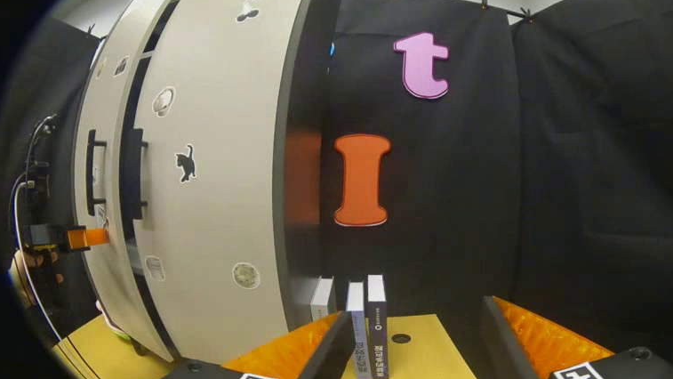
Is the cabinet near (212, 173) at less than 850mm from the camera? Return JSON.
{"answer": true}
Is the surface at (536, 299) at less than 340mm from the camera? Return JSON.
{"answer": false}
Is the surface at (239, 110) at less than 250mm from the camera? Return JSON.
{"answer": false}
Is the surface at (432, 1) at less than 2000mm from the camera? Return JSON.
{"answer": true}
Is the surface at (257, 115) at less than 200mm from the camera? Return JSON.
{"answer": false}
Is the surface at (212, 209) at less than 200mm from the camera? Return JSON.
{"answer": false}
